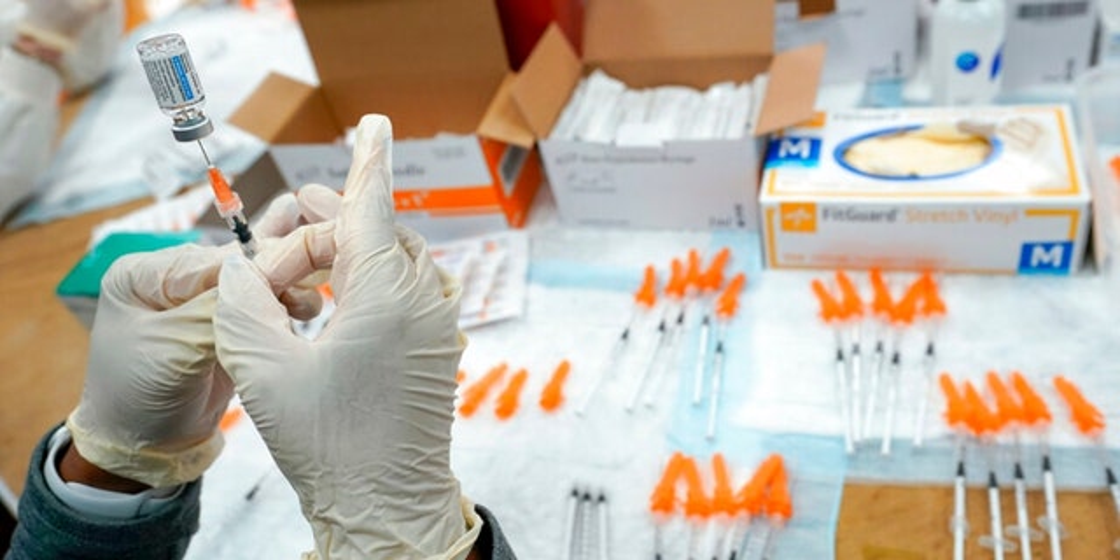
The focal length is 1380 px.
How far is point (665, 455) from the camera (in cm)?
78.8
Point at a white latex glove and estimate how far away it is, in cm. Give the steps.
Position in the image: (168, 357)
Edges: (105, 469), (284, 196)
Span in the image = sqrt((284 - 105)^2 + (469 - 196)^2) = 326 px
Physical span ≈ 16.5 cm
Distance from the camera = focal length * physical span / span in the image = 1380 * 16.5 / 326 = 69.8 cm
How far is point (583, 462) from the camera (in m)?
0.796
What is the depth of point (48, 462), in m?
0.716
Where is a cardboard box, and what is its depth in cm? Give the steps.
Position in the image: (930, 207)
Edges: (762, 193), (1087, 189)
Span in the image = sqrt((1087 - 762)^2 + (193 - 189)^2) = 325 px
Physical span ≈ 20.0 cm
Distance from the camera = focal length * physical span / span in the image = 1380 * 20.0 / 325 = 84.9 cm
